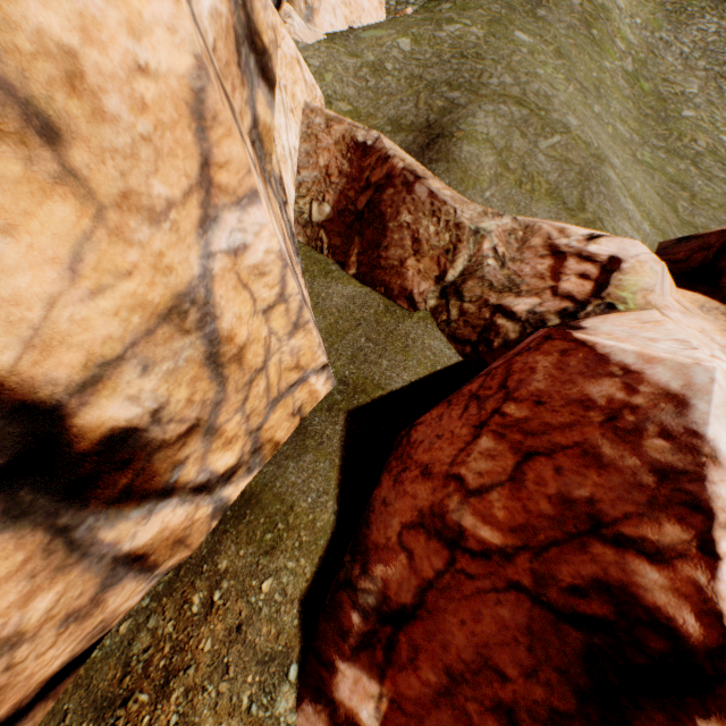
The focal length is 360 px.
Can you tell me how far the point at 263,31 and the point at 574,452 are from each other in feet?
24.7

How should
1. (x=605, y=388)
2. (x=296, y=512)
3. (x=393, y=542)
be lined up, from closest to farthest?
(x=605, y=388)
(x=393, y=542)
(x=296, y=512)

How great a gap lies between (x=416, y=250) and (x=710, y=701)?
365 inches

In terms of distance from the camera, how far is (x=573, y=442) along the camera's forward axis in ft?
15.6

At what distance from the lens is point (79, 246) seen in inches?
117

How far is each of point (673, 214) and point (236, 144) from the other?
18.2 meters

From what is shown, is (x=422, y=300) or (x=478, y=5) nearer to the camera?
(x=422, y=300)

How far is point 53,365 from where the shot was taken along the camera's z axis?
317 centimetres

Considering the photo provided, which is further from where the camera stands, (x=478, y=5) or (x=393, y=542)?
(x=478, y=5)

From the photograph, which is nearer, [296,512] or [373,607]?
[373,607]

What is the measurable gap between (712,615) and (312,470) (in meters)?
5.65

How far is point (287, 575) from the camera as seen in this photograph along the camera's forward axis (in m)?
5.82

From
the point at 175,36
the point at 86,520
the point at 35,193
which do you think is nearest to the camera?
the point at 35,193

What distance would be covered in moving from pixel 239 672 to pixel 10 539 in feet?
11.3

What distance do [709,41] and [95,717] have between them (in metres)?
49.4

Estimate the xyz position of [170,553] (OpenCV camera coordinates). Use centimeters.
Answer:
(-312, 308, 588)

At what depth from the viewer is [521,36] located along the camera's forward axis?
64.6 feet

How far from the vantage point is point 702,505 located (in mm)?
3717

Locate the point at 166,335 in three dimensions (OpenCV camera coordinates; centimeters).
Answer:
(-221, -31, 407)

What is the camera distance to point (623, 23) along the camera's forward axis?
85.1 ft

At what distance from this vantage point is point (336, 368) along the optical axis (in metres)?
9.06

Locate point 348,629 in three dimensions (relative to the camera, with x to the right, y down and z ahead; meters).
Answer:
(-0.20, 3.70, 5.05)

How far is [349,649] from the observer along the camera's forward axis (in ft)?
16.2
